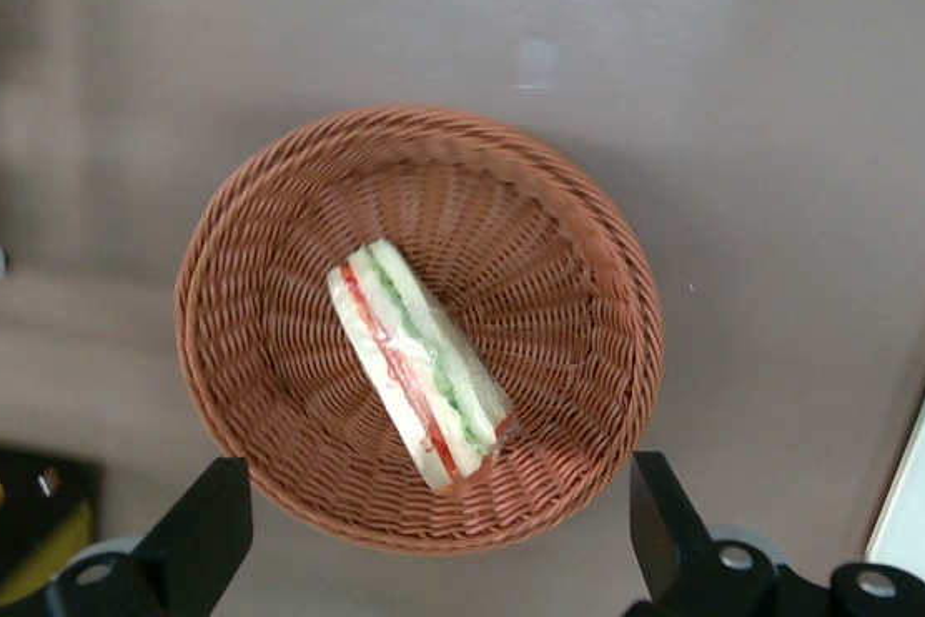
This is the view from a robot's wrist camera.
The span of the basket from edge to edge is 292 mm.
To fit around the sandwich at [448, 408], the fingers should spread 57 mm.
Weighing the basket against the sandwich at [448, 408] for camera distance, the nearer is the sandwich.
